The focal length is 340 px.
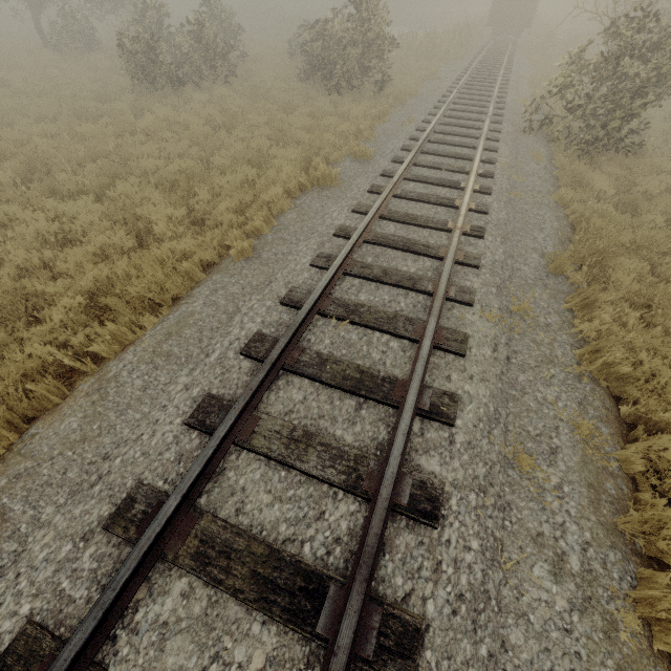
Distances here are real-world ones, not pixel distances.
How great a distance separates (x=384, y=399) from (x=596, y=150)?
1090cm

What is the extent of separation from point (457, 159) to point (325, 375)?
7.84 m

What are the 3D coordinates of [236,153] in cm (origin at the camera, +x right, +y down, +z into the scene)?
(-264, -484, 893)

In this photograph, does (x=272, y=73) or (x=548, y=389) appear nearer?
(x=548, y=389)

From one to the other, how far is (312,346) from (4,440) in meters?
3.50

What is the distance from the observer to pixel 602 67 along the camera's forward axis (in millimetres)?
8602

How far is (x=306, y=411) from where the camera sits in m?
3.48

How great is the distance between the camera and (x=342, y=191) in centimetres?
759

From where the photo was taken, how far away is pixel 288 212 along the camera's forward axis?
6.94 meters

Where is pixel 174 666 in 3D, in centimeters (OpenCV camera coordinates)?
(-104, 214, 217)

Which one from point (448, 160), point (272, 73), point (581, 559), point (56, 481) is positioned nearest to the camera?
point (581, 559)

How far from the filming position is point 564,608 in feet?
8.32

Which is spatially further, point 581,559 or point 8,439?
point 8,439

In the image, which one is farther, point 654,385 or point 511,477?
point 654,385

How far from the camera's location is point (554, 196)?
7.76 meters

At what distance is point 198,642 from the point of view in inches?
88.4

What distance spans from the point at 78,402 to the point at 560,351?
232 inches

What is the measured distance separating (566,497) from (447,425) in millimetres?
1200

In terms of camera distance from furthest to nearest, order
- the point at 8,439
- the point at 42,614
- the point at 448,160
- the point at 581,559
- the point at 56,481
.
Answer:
the point at 448,160 > the point at 8,439 > the point at 56,481 > the point at 581,559 > the point at 42,614

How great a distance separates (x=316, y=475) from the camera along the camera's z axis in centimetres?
298

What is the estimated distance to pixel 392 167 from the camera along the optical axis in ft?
27.1

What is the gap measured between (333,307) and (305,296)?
1.48 ft

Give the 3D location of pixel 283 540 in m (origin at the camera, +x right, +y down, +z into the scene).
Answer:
(-0.41, 1.63, 2.67)
